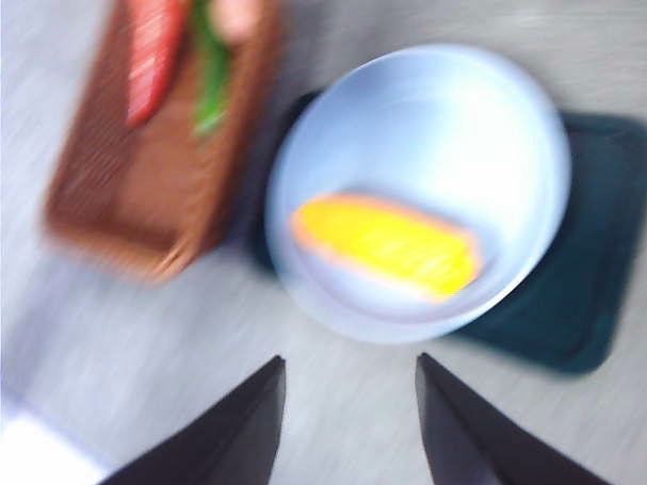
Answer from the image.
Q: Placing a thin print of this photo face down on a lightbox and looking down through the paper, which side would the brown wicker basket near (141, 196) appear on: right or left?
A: right
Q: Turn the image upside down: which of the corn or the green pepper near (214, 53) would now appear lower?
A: the green pepper
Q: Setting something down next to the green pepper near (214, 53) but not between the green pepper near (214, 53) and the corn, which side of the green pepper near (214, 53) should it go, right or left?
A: left
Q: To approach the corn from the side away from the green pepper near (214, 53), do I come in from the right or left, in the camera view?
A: right
